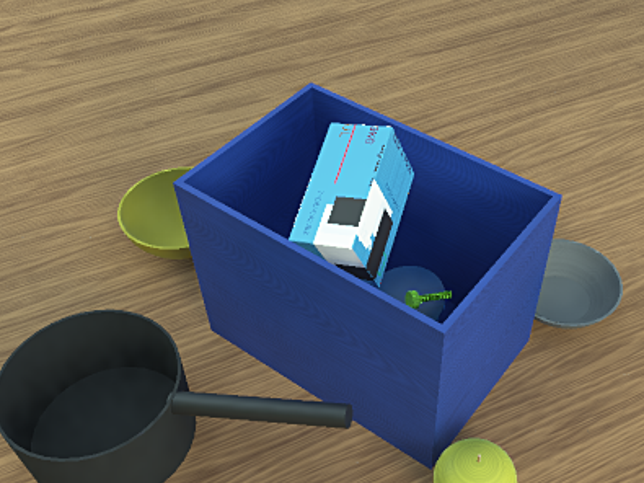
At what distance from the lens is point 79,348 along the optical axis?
840mm

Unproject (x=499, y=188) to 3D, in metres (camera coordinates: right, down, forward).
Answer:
(0.171, -0.051, 0.755)

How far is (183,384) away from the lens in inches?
30.09

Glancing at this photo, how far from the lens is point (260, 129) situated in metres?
0.812

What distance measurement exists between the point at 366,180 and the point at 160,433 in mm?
297

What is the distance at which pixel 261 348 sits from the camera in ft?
2.792

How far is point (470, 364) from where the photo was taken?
0.714m

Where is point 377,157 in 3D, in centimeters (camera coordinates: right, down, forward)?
(4.9, -7.4, 70.1)

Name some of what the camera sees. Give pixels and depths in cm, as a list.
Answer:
- box (354, 199): 68.7 cm
- pot (110, 400): 84.6 cm
- bowl (577, 286): 91.9 cm

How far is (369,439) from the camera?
79.6 cm

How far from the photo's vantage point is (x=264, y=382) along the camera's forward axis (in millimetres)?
854

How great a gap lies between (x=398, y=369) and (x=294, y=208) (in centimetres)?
29.7

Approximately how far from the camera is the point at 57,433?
0.822 m

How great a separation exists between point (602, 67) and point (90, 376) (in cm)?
89.3

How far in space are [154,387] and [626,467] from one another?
0.497 meters
